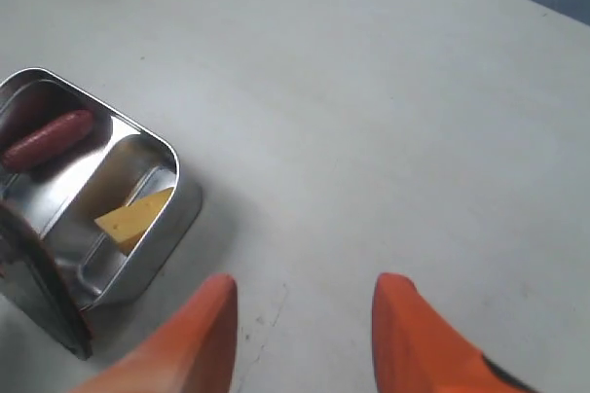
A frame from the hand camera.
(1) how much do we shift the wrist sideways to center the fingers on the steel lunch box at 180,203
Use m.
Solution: 0.101 meters left or so.
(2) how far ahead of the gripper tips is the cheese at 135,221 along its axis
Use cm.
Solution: Estimated 24.6 centimeters.
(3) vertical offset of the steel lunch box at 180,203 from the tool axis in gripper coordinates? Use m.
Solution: The gripper should go 0.079 meters down.
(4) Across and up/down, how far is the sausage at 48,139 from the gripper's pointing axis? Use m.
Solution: Go 0.236 meters left and 0.046 meters down.
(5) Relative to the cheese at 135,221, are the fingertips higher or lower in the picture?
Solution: The fingertips are lower in the picture.
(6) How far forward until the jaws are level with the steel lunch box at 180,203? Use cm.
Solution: That'd be 25.7 centimeters.
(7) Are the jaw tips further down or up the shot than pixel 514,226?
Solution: The jaw tips are further down in the shot.
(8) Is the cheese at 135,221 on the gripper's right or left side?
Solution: Going by the photo, left.
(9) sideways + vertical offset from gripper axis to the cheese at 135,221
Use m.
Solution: It's 0.134 meters left and 0.089 meters down.
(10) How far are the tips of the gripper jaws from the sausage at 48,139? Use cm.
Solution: Roughly 41.0 centimeters.
